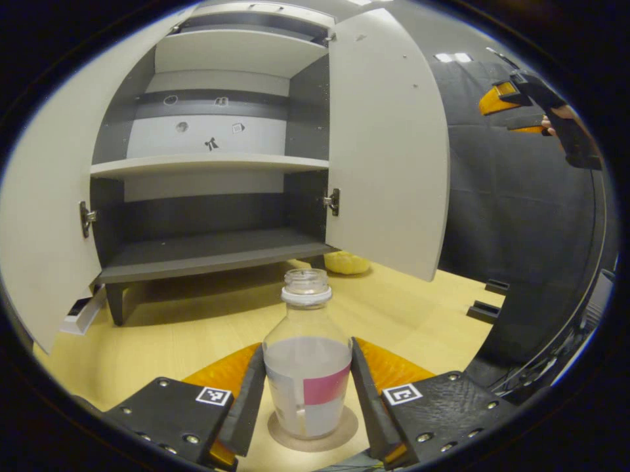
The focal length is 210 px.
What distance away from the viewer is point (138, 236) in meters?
0.419

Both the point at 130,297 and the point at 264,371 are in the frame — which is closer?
the point at 264,371

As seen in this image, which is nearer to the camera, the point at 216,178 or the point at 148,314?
the point at 148,314

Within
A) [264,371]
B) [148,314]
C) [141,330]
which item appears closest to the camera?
[264,371]

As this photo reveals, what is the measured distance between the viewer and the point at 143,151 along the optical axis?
401 millimetres

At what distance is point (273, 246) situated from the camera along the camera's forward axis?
1.359 feet

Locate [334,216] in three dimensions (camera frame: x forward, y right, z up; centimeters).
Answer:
(43.0, 4.0, 4.7)

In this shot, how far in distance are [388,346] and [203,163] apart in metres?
0.464

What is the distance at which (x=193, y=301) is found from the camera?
353 millimetres

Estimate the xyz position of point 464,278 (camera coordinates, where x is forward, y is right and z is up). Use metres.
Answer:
(0.539, 0.488, -0.153)

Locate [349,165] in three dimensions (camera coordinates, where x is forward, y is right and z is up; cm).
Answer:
(37.9, 6.8, 15.4)

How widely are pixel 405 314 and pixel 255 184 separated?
53.4cm

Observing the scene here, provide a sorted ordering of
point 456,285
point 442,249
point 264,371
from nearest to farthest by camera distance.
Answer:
point 264,371
point 456,285
point 442,249

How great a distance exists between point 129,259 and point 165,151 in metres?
0.369

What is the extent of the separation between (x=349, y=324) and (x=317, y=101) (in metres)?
0.598

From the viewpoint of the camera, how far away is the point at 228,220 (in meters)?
0.555

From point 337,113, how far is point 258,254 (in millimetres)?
376

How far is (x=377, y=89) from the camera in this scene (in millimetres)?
280

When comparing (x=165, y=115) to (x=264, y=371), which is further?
(x=165, y=115)

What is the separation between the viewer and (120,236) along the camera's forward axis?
0.367 m

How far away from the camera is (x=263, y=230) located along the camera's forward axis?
1.881 feet

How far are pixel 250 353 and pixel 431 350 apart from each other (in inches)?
11.92

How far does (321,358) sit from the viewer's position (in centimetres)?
9.7
